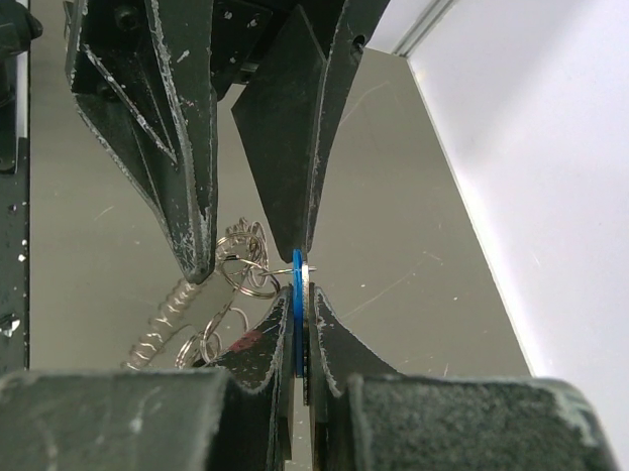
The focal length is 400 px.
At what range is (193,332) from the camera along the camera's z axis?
0.44 m

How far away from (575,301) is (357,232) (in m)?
0.38

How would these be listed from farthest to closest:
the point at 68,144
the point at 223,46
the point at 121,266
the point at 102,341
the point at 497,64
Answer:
the point at 497,64, the point at 68,144, the point at 121,266, the point at 102,341, the point at 223,46

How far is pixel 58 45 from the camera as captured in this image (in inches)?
19.87

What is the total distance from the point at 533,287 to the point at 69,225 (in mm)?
717

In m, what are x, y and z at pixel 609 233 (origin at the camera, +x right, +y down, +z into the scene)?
(0.450, -0.003, 0.598)

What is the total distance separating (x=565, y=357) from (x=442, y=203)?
1.098 feet

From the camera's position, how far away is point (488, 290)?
0.71 m

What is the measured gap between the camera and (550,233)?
2.204ft

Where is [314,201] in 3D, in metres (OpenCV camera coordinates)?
(0.000, -0.013, 0.147)

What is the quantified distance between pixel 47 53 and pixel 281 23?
498 mm

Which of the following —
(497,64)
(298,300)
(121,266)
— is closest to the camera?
(298,300)

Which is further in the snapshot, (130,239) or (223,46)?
(130,239)

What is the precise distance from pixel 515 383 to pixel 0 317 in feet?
1.48

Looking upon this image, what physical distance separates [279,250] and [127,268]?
33.5 centimetres

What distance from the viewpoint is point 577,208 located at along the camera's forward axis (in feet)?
2.09

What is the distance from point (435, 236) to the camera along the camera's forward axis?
0.70 metres

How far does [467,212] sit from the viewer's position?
78.2cm

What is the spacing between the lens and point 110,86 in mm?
136

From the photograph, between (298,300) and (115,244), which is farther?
(115,244)

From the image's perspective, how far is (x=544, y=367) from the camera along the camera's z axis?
2.227 feet

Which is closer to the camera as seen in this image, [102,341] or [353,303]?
[102,341]

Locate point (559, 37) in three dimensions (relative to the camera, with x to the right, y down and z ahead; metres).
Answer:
(0.406, -0.328, 0.652)
